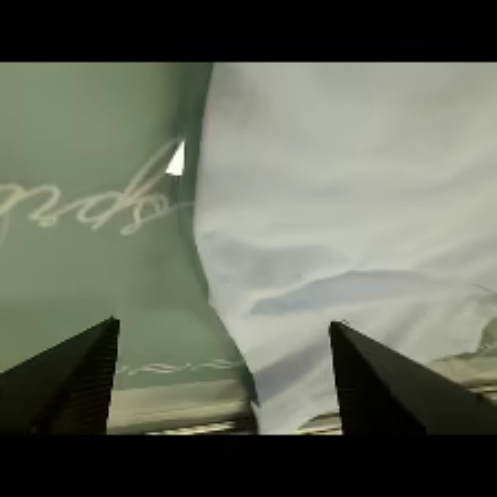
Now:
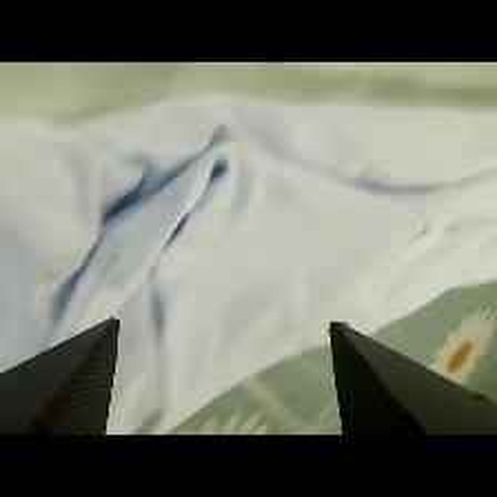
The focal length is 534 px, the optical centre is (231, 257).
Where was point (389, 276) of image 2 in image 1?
out of view
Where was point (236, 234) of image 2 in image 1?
out of view
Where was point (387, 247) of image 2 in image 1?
out of view
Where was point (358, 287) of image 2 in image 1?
out of view
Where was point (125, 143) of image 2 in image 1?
out of view
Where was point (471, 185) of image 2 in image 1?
out of view
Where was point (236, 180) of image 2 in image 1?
out of view
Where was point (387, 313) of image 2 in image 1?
out of view
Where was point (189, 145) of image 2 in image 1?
out of view
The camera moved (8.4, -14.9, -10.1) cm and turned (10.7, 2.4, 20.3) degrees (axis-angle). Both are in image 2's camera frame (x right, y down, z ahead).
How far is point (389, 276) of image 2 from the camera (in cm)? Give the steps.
In image 1: out of view, so can't triangulate
Depth ≈ 37.2 cm
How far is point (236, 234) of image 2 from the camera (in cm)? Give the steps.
In image 1: out of view, so can't triangulate
Depth ≈ 27.0 cm
